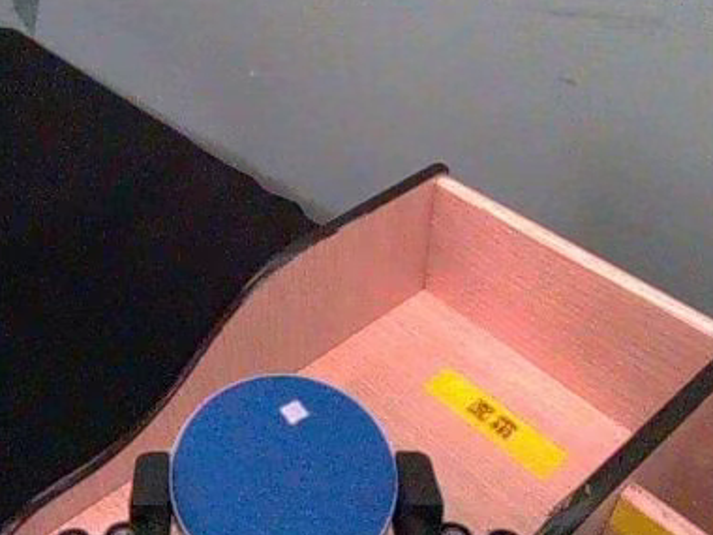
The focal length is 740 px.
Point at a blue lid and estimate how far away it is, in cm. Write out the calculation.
Pixel: (280, 462)
Edge pixels: (171, 480), (394, 480)
Size in the image = 394 − 171 = 223 px
Real size ≈ 4.6 cm
Distance = focal length × real size ÷ size in the image = 740 × 4.6 ÷ 223 = 15.3 cm
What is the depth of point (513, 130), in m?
0.33
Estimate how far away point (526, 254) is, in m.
0.24
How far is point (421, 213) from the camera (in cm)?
26.8
